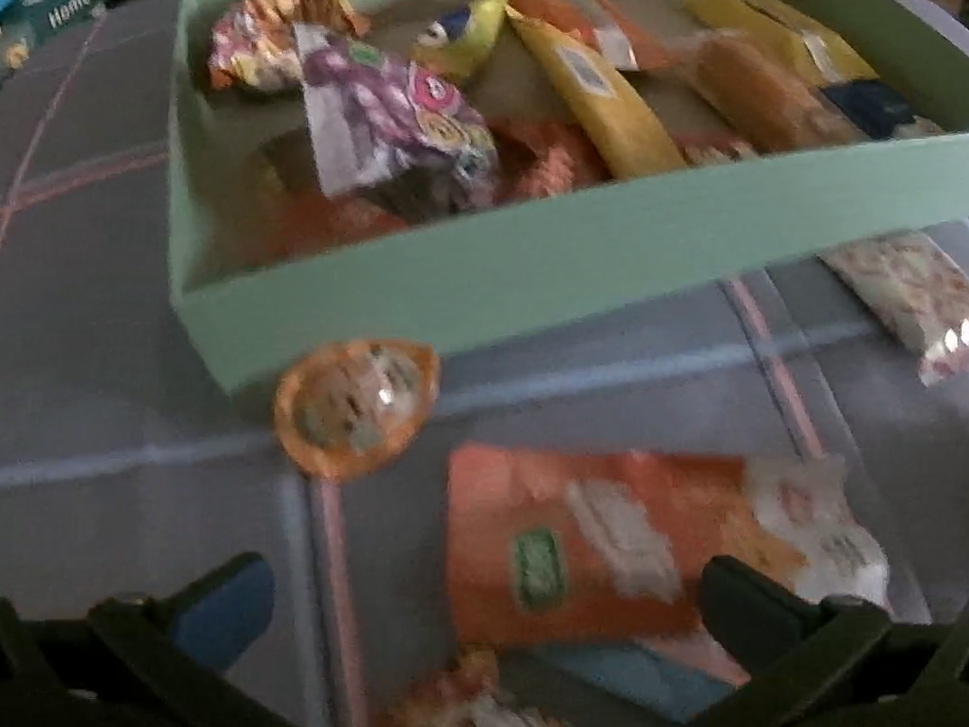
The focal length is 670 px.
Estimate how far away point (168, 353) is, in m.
0.219
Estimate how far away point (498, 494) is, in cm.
18.5
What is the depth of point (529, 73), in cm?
30.0
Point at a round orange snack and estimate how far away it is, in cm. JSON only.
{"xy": [356, 405], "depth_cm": 19.0}
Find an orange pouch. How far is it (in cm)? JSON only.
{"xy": [594, 540], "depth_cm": 17.5}
